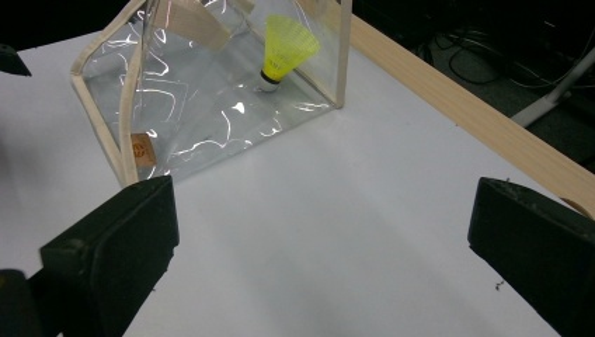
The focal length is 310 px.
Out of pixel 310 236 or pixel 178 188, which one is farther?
pixel 178 188

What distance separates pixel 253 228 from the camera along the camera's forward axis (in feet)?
0.885

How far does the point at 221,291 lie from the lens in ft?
0.778

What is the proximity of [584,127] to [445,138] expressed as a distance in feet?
4.673

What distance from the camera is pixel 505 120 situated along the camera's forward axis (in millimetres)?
400

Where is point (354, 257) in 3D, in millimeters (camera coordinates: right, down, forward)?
(49, 76, 259)

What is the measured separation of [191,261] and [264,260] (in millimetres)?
59

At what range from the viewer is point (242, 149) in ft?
1.051

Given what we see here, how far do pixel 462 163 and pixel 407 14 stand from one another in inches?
57.82

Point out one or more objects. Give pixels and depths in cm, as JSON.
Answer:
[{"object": "bag", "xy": [204, 106], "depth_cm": 35.5}, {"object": "wooden strip", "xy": [463, 111], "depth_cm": 40.5}]

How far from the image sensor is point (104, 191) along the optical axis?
0.282 meters

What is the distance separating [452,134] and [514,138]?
9.8cm

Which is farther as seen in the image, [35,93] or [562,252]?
[35,93]

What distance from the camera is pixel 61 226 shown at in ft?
0.853

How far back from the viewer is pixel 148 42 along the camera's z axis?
269 millimetres

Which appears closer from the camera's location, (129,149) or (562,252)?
(562,252)

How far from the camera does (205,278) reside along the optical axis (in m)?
0.242

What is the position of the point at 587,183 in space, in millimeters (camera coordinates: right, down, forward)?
(328, 17, 342)
